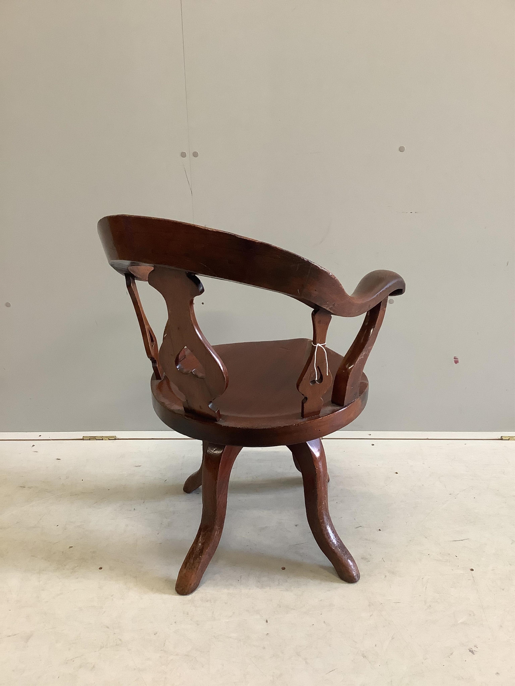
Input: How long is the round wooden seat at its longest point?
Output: 458 mm
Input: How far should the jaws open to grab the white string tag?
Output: 26 mm
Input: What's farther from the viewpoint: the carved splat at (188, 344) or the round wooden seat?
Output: the round wooden seat
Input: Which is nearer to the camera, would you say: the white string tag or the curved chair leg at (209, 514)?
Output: the white string tag
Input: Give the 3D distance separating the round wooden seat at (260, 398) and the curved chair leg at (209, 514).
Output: 312 mm
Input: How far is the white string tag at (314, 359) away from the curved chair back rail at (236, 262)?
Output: 250 mm
